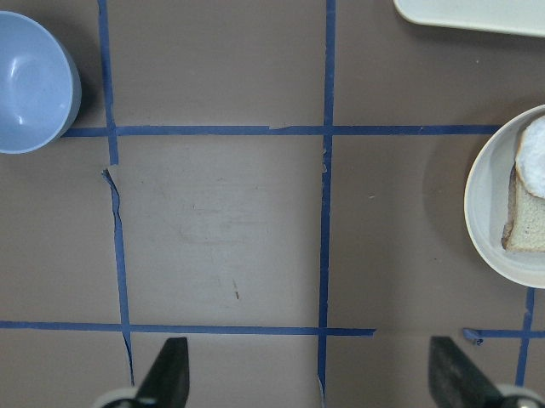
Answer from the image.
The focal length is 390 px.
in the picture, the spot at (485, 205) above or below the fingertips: above
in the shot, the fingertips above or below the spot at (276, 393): above
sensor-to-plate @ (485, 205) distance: 0.433m
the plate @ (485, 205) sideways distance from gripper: right: 0.217m
